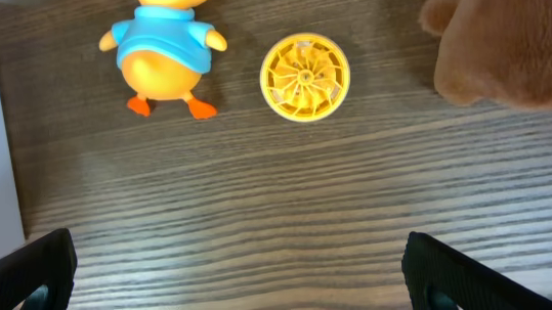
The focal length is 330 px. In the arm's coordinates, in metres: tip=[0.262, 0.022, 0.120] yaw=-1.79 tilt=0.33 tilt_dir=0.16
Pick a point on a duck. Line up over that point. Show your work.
Duck: pixel (163, 34)
Where the gripper would land: (267, 151)
Error right in the image ≈ -0.056 m
Error up in the image ≈ 0.074 m
Image right, in the arm's axes = (cos(yaw), sin(yaw)) = (cos(-1.79), sin(-1.79)) = (-0.217, -0.976)
Image up, in the arm's axes = (-sin(yaw), cos(yaw)) = (0.976, -0.217)
Move = error right × image right + error up × image up = -0.056 × (-0.217, -0.976) + 0.074 × (0.976, -0.217) = (0.084, 0.039) m
New position = tip + move = (0.262, 0.022) + (0.084, 0.039) = (0.346, 0.061) m
Length of the move = √(0.084² + 0.039²) = 0.093 m
Lined up before the move (within 0.02 m)? 0.093 ≥ 0.02, so no
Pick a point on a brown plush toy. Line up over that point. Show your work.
Brown plush toy: pixel (510, 25)
Where the gripper would land: (267, 151)
Error right in the image ≈ 0.108 m
Error up in the image ≈ 0.072 m
Image right, in the arm's axes = (cos(yaw), sin(yaw)) = (cos(-1.79), sin(-1.79)) = (-0.217, -0.976)
Image up, in the arm's axes = (-sin(yaw), cos(yaw)) = (0.976, -0.217)
Move = error right × image right + error up × image up = 0.108 × (-0.217, -0.976) + 0.072 × (0.976, -0.217) = (0.047, -0.121) m
New position = tip + move = (0.262, 0.022) + (0.047, -0.121) = (0.309, -0.099) m
Length of the move = √(0.047² + (-0.121)²) = 0.130 m
Lined up before the move (within 0.02 m)? 0.130 ≥ 0.02, so no
